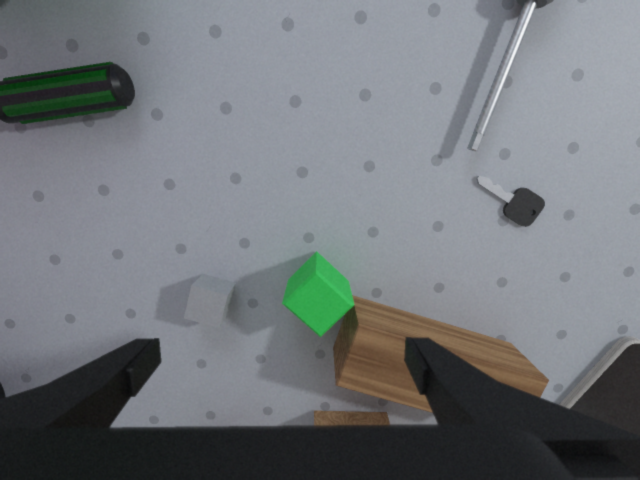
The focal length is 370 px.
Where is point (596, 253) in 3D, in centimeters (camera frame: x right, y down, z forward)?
(18.6, 0.9, 24.7)

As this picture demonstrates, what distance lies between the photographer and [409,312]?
0.837 ft

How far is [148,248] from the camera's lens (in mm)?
246

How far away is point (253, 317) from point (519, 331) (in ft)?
0.618

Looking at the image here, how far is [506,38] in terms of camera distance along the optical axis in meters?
0.218

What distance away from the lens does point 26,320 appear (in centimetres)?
25.7

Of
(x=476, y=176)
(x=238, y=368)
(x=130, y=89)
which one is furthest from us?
(x=238, y=368)

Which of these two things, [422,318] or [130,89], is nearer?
[130,89]

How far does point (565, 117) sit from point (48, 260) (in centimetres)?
34.8

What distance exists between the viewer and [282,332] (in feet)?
0.852

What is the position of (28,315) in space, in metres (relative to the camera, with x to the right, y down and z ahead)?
(-0.204, 0.053, 0.257)

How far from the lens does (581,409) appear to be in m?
0.265

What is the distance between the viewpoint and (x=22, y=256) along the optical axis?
247mm

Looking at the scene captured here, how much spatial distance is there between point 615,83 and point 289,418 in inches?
12.23

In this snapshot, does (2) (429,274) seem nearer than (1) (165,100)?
No

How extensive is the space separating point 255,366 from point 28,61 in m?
0.241

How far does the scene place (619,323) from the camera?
25.9cm
